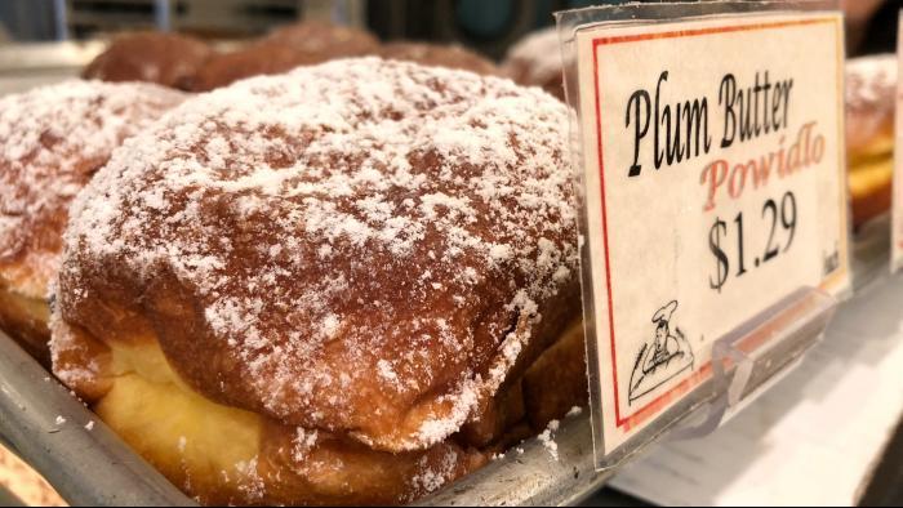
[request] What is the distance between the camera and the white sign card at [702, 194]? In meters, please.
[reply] 0.214 meters, roughly.
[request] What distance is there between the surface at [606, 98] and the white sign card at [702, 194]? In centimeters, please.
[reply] Approximately 3.5 centimeters.
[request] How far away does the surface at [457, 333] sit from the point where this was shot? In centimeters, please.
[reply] Roughly 19.1 centimeters from the viewpoint.
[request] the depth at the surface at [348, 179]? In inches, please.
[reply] 8.1 inches.
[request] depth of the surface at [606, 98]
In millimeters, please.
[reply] The surface at [606, 98] sits about 188 millimeters away.
